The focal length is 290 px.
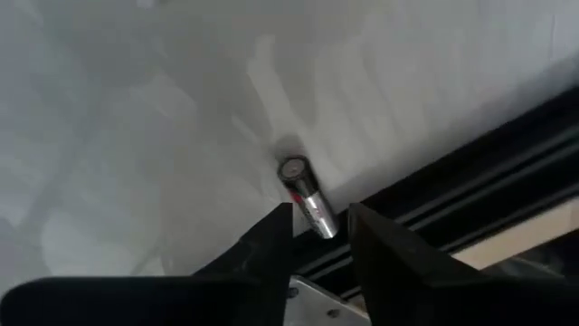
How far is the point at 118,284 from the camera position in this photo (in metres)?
0.034

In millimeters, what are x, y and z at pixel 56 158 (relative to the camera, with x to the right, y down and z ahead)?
(-86, -3, 105)

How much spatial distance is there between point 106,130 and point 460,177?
0.525ft

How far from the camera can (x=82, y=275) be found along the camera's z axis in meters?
0.153

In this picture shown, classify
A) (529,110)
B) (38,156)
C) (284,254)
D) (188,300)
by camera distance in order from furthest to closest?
(529,110), (38,156), (284,254), (188,300)

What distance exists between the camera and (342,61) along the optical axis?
10.4 cm

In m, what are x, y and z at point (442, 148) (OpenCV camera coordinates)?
(0.075, -0.008, 0.146)

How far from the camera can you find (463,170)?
148 millimetres

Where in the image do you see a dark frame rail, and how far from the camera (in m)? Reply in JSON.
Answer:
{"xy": [452, 204], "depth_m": 0.162}

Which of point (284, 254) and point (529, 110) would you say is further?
point (529, 110)

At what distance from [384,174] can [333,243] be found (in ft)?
0.158

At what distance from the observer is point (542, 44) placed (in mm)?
116

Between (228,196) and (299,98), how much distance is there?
57 mm

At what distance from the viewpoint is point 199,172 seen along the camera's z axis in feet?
0.405

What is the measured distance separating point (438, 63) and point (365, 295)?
0.089m

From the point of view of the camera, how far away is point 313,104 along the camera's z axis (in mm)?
113

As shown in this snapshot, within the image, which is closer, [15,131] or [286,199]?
[15,131]

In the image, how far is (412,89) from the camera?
118 mm
